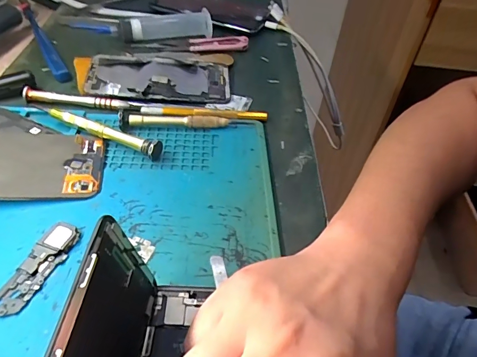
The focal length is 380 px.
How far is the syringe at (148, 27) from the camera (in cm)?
45.2
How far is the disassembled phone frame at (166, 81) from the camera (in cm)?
38.9
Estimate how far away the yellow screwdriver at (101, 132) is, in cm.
31.5
